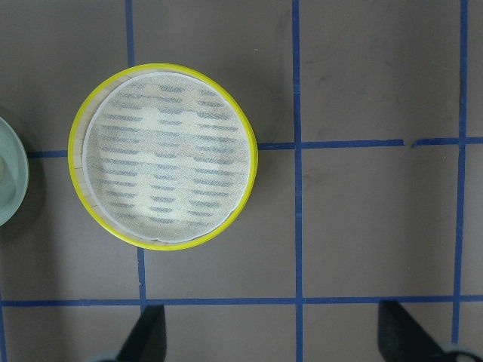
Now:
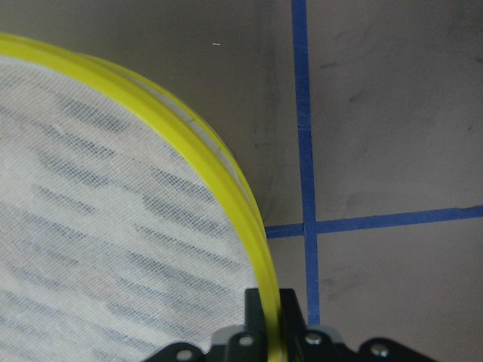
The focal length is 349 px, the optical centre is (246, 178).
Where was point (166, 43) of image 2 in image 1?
[232, 48]
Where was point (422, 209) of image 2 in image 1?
[358, 139]
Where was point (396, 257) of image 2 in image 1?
[344, 165]
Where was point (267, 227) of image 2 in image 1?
[275, 143]
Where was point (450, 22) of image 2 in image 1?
[370, 43]
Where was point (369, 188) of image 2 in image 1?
[329, 125]
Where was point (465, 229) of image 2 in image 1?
[383, 152]
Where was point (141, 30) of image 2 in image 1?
[221, 42]
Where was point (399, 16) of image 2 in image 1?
[344, 40]
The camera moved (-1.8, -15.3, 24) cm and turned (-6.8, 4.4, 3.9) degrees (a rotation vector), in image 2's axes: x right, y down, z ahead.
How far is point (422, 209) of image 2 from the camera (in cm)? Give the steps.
In image 1: (358, 139)
Lens distortion: small
Without the rotation = (358, 139) rotated by (6.8, -4.4, -3.9) degrees = (327, 91)
Disparity in y = 91 - 209 = -118 px
Pixels from centre = 91 - 178 = -87 px
Depth = (focal length · move down - pixels from centre · move ahead) / disparity = (349 · (-15.3) - (-87) · 24) / (-118) = (-5339.7 - (-2088)) / (-118) = -3251.7 / (-118) = 27.6 cm
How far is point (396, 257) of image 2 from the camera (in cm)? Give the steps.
In image 1: (344, 165)
Lens distortion: small
Without the rotation = (344, 165) rotated by (6.8, -4.4, -3.9) degrees = (314, 118)
Disparity in y = 118 - 257 = -139 px
Pixels from centre = 118 - 178 = -60 px
Depth = (focal length · move down - pixels from centre · move ahead) / disparity = (349 · (-15.3) - (-60) · 24) / (-139) = (-5339.7 - (-1440)) / (-139) = -3899.7 / (-139) = 28.1 cm
